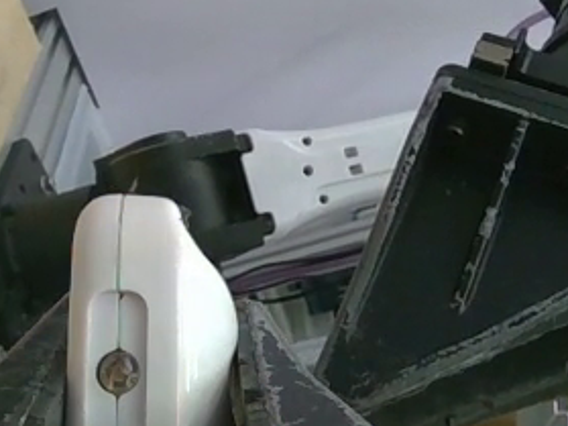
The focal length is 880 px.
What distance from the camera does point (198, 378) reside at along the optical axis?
105 mm

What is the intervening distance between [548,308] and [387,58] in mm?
618

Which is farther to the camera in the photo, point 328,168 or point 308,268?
point 308,268

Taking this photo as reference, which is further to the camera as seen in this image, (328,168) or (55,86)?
(55,86)

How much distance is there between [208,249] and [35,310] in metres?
0.113

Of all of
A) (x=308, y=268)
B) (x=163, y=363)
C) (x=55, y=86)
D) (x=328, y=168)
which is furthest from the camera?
(x=308, y=268)

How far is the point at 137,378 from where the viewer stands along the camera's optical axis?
0.338 feet

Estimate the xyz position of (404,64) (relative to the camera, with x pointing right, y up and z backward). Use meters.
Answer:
(0.107, 0.135, -0.798)

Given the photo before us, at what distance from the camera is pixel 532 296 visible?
0.204 metres

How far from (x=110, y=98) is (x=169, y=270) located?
27.83 inches

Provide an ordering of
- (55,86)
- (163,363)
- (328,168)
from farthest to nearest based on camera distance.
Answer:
(55,86) → (328,168) → (163,363)

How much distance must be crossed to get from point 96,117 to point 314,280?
253mm

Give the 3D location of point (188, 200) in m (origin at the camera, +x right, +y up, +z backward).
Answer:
(-0.052, 0.007, -0.467)

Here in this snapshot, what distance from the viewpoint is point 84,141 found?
2.406 feet

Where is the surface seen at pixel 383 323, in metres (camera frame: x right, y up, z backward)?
(0.022, -0.024, -0.199)

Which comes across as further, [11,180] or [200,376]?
[11,180]

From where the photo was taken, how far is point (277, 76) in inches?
31.21

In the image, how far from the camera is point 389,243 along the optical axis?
0.686ft

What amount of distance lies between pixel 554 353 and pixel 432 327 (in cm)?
4.8

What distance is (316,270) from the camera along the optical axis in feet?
2.694

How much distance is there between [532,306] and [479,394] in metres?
0.034

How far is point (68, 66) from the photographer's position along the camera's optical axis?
0.742 meters

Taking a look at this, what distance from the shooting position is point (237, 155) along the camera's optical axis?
0.485m
